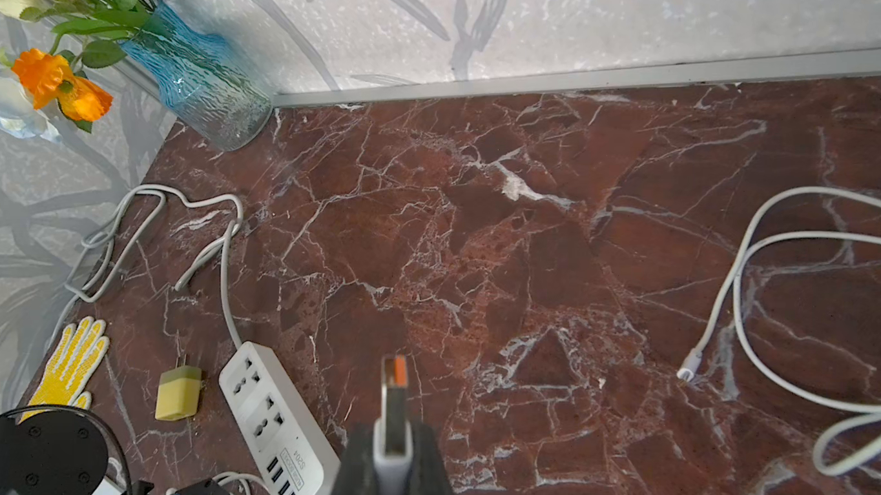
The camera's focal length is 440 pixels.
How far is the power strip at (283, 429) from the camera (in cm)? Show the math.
Physical size ≈ 6.2 cm
Opposite edges: (248, 447), (312, 416)
Size in the image = sqrt((312 - 248)^2 + (447 - 416)^2) = 71 px
Distance from the camera = focal length * physical size / size in the image = 440 * 6.2 / 71 = 38.4 cm
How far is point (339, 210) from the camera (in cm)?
50.3
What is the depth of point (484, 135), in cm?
44.7
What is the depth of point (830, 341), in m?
0.256
